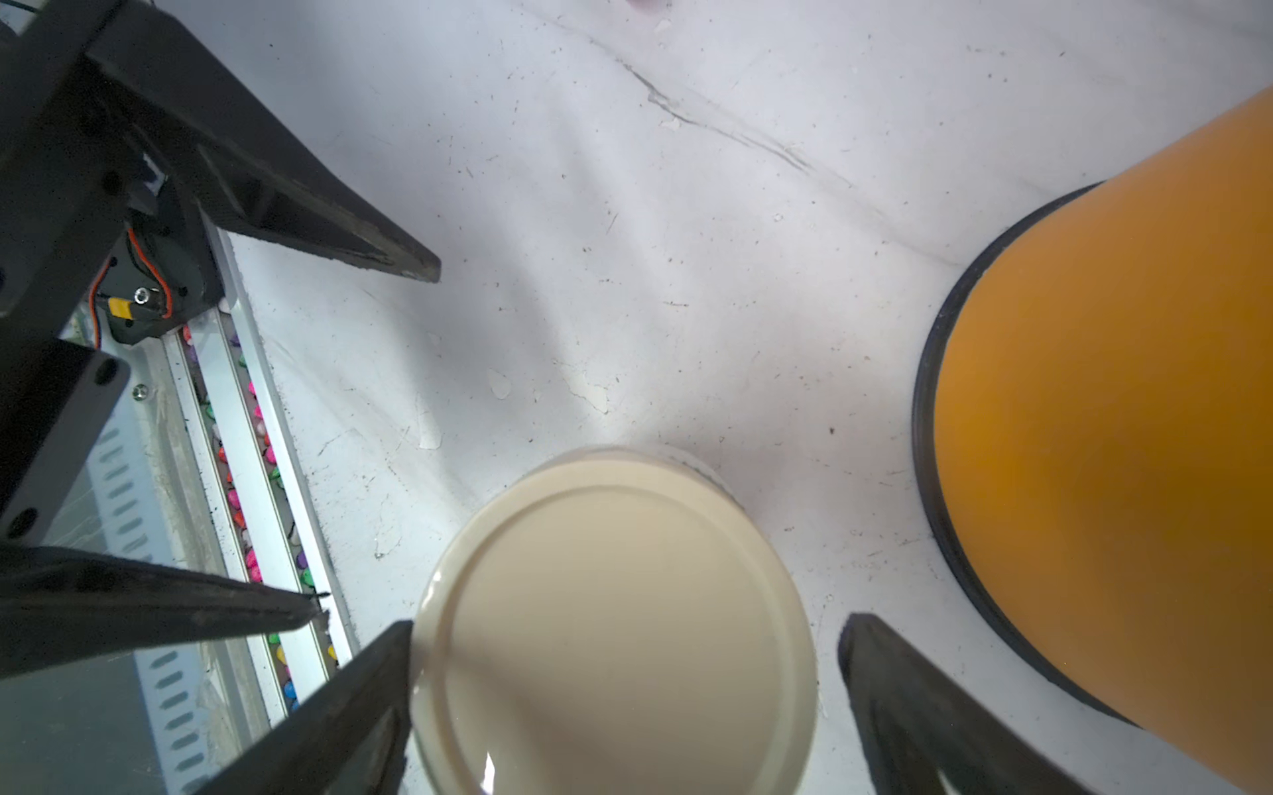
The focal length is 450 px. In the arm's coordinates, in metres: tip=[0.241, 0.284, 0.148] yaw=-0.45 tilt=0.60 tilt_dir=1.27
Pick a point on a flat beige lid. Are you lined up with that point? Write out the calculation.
Flat beige lid: pixel (613, 620)
Going straight down, the gripper lands at: (631, 643)
Offset right in the picture ~ -0.003 m
Offset up in the picture ~ 0.008 m
Picture right, in the arm's axes = (cos(yaw), sin(yaw)) = (cos(-0.45), sin(-0.45)) = (0.900, -0.435)
Picture up, in the arm's axes = (-sin(yaw), cos(yaw)) = (0.435, 0.900)
Move = offset right * picture right + offset up * picture up = -0.003 * (0.900, -0.435) + 0.008 * (0.435, 0.900) = (0.001, 0.009) m
New position = tip + move = (0.241, 0.284) + (0.001, 0.009) = (0.242, 0.293) m
Distance to move = sqrt(0.001**2 + 0.009**2) = 0.009 m
Lined up (within 0.02 m)? 0.009 < 0.02, so yes
